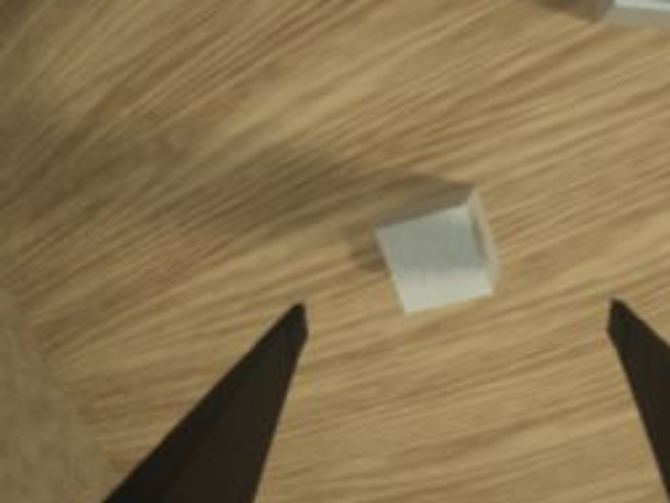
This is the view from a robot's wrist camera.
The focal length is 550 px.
The surface at 17,147 and the cube at pixel 440,251: which one is nearer to the camera?
cube at pixel 440,251
Find the distance between the surface at 25,41 and the camera. Give it in millimeters. Leave out the unit.
336
So which is further, the surface at 471,493 or the surface at 139,416?
surface at 139,416
Which is nearest the camera out of the surface at 551,51 and the surface at 27,349?
surface at 551,51
What's the spatial distance between the surface at 17,147 and the cube at pixel 440,251 (millimeters)? Leave out the unit.
329
